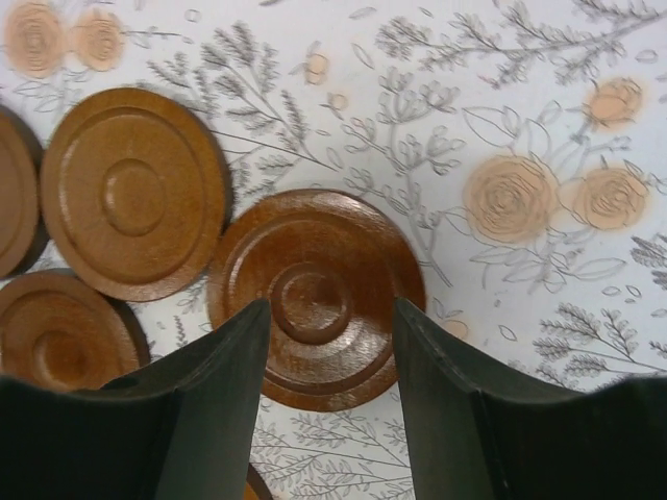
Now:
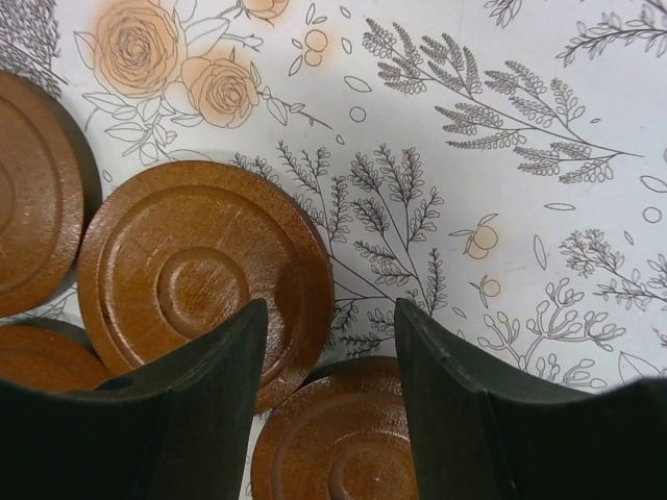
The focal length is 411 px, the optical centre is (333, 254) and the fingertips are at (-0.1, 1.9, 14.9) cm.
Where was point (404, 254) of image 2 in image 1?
[263, 104]
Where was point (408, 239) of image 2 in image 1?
[261, 91]
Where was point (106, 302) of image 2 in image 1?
[70, 232]
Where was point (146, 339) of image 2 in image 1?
[106, 250]
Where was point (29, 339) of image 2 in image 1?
[26, 283]
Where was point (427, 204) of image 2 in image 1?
[265, 58]
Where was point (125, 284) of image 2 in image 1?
[79, 213]
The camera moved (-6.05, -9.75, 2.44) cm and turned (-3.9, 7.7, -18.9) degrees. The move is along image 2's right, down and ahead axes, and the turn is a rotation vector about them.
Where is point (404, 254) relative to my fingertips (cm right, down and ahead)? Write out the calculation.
Match in image 1: (263, 104)
Lens distortion: small
With the camera's turn undone = (263, 104) rotated by (3.9, -7.7, 18.9) degrees = (263, 43)
Parallax in y = 43 - 254 = -211 px
Pixels from centre = 43 - 254 = -211 px
Depth = (focal length * move down - pixels from centre * move ahead) / parallax = (411 * (-9.75) - (-211) * 2.44) / (-211) = (-4007.25 - (-514.84)) / (-211) = -3492.41 / (-211) = 16.6 cm
Right of the camera = (x - centre x) * depth / focal length = (404 - 333) * 16.6 / 411 = 2.9 cm
Down from the camera = (y - centre y) * depth / focal length = (254 - 254) * 16.6 / 411 = 0.0 cm
From the fingertips = (right, down, depth) - fingertips = (2.9, 0.0, 16.6) - (-0.1, 1.9, 14.9) = (3.0, -1.9, 1.7) cm
Between the fingers? no
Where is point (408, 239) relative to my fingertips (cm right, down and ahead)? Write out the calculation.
Match in image 1: (261, 91)
Lens distortion: small
With the camera's turn undone = (261, 91) rotated by (3.9, -7.7, 18.9) degrees = (266, 29)
Parallax in y = 29 - 239 = -210 px
Pixels from centre = 29 - 254 = -225 px
Depth = (focal length * move down - pixels from centre * move ahead) / parallax = (411 * (-9.75) - (-225) * 2.44) / (-210) = (-4007.25 - (-549)) / (-210) = -3458.25 / (-210) = 16.5 cm
Right of the camera = (x - centre x) * depth / focal length = (408 - 333) * 16.5 / 411 = 3.0 cm
Down from the camera = (y - centre y) * depth / focal length = (239 - 254) * 16.5 / 411 = -0.6 cm
From the fingertips = (right, down, depth) - fingertips = (3.0, -0.6, 16.5) - (-0.1, 1.9, 14.9) = (3.1, -2.5, 1.6) cm
Between the fingers? no
